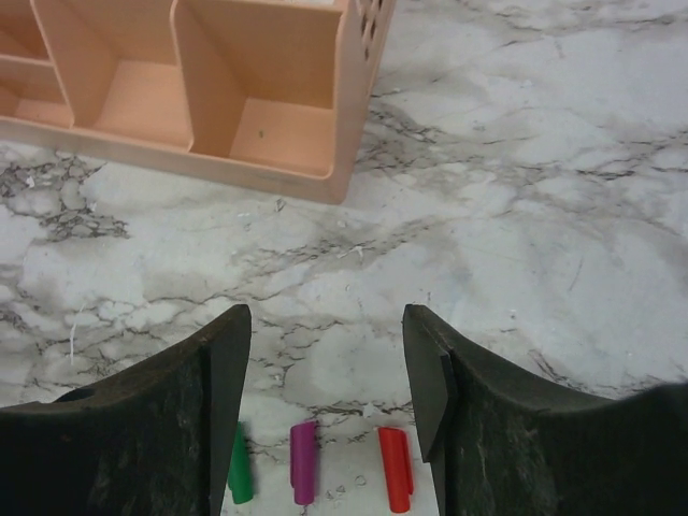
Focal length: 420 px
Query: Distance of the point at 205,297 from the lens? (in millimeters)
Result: 260 mm from the camera.
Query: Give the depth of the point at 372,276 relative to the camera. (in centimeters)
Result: 24.8 cm from the camera.
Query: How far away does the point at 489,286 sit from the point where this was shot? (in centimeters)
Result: Depth: 23.8 cm.
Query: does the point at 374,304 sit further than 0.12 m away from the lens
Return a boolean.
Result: true
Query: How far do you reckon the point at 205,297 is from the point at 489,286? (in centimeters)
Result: They're about 16.9 cm apart.
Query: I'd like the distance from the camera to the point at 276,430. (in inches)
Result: Around 9.4 in.
